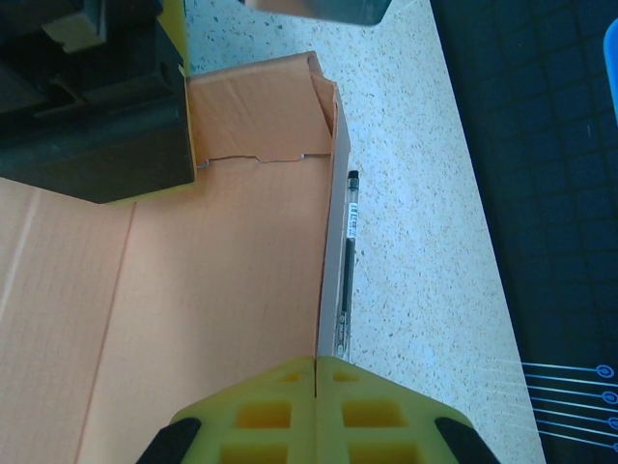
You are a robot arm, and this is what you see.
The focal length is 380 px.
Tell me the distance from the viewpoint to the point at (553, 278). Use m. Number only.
0.464

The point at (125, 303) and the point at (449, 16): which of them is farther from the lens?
point at (449, 16)

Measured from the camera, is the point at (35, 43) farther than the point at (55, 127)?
No

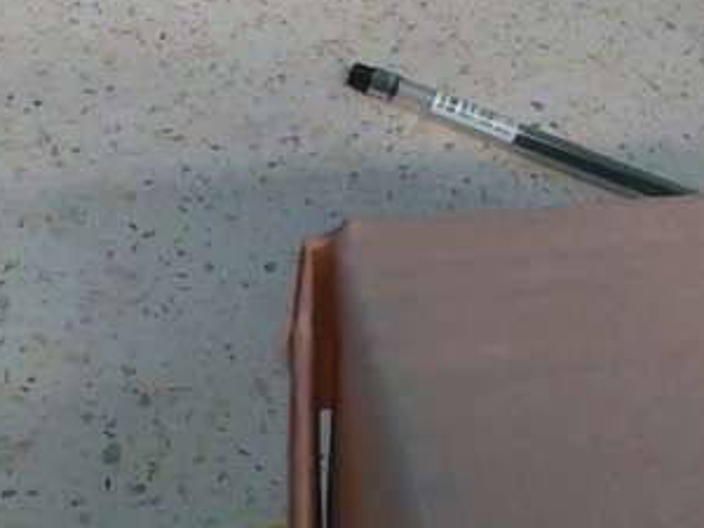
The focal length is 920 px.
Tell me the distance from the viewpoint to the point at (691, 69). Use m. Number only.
0.320

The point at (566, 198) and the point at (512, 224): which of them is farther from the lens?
point at (566, 198)

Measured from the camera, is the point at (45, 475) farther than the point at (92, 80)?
No

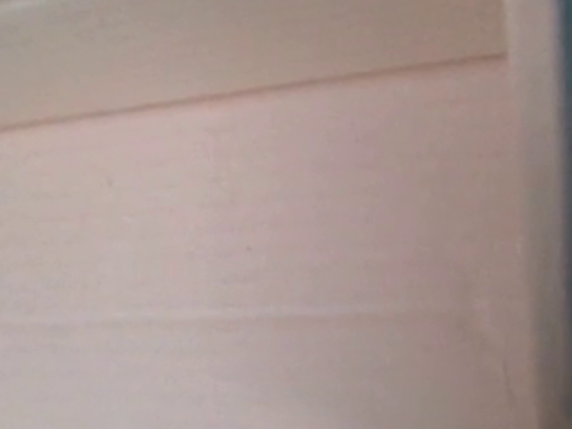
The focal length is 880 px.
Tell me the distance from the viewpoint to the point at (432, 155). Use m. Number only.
0.136

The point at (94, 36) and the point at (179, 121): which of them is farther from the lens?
point at (179, 121)

